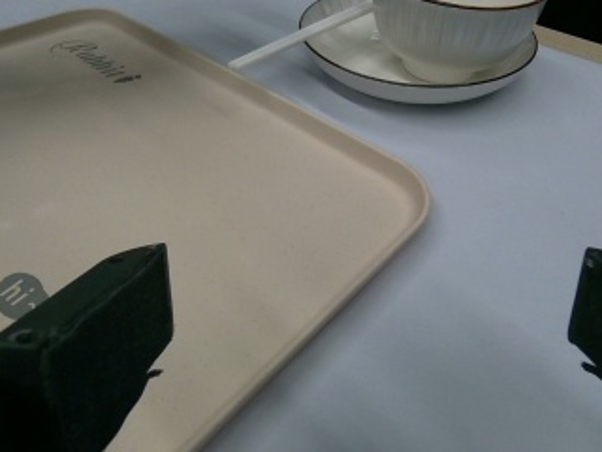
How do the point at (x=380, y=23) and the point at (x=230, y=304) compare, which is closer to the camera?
It looks like the point at (x=230, y=304) is nearer.

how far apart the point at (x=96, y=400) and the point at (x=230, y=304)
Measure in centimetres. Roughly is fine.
It comes to 12 cm.

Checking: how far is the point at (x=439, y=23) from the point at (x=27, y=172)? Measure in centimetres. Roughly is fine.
Just about 26 cm.

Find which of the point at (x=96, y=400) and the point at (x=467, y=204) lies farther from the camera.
The point at (x=467, y=204).

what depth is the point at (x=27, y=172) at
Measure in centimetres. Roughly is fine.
Its depth is about 25 cm.

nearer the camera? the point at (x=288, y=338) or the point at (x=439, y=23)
It looks like the point at (x=288, y=338) is nearer.

